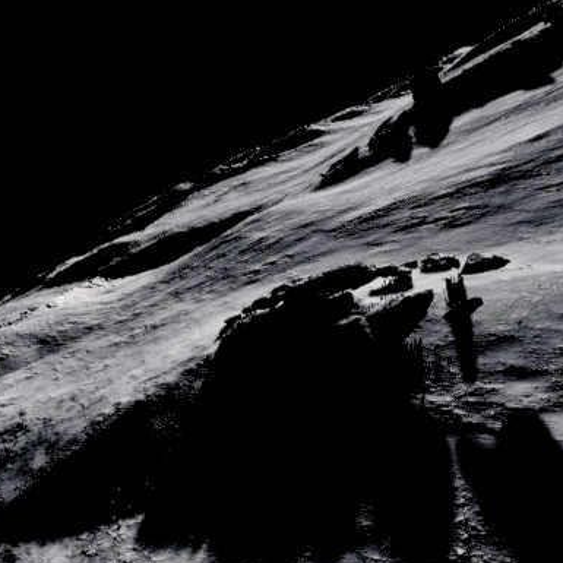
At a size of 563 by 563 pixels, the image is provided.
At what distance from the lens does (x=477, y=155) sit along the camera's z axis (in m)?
26.2

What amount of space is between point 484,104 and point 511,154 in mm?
27221

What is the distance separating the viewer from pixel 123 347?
22.0 meters

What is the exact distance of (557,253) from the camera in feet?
40.2

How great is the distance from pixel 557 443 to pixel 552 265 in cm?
622

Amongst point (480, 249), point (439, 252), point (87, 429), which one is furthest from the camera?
point (439, 252)

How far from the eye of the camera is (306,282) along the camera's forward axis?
12.5 meters

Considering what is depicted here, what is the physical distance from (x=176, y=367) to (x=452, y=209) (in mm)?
12235

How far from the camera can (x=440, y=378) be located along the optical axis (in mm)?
8779

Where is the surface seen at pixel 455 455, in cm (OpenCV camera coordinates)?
(246, 250, 668)

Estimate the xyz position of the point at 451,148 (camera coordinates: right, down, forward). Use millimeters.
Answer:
(11183, -8685, 33838)

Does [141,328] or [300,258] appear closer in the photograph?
[300,258]

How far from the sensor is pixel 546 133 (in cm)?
2406

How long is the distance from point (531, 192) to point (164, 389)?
13961mm

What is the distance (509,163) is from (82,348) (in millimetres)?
23443

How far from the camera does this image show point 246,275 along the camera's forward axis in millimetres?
23305

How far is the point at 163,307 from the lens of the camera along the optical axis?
26.2m

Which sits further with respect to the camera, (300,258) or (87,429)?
(300,258)

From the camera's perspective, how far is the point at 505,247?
1397 cm

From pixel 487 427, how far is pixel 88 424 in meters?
10.1

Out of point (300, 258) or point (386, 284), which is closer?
point (386, 284)

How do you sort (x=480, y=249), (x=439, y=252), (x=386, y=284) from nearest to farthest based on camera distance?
1. (x=386, y=284)
2. (x=480, y=249)
3. (x=439, y=252)

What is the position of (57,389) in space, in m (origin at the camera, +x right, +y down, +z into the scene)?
(-10.25, 4.95, 20.14)
